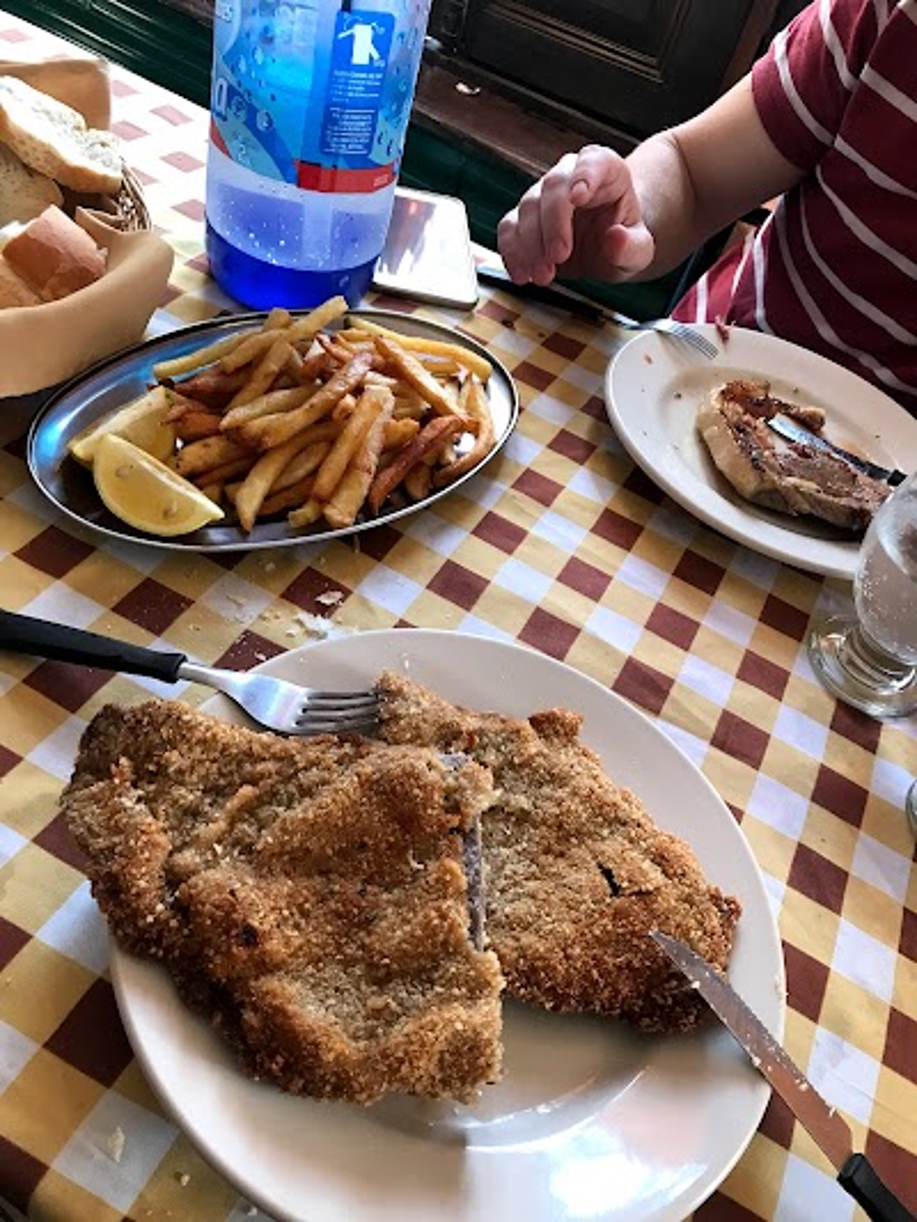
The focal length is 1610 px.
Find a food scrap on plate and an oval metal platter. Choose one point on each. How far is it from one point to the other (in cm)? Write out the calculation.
Food scrap on plate: at (785, 459), depth ≈ 91.5 cm
Oval metal platter: at (138, 379), depth ≈ 85.2 cm
Gap across the image ≈ 35.7 cm
Depth gap = 91.5 - 85.2 = 6.3 cm
Straight-line distance = √(gap across the image² + depth gap²) = √(35.7² + 6.3²) = 36.3 cm
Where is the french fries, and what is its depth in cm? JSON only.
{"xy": [324, 418], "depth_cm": 83.0}
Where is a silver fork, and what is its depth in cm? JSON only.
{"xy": [594, 308], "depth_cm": 103.7}
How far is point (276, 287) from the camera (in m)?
0.941
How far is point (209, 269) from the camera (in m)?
0.972
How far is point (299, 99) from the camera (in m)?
0.852
